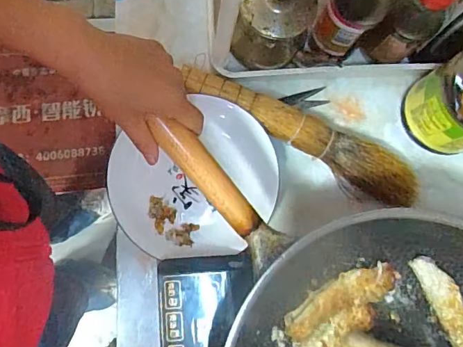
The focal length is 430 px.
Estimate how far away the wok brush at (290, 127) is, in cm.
51.3
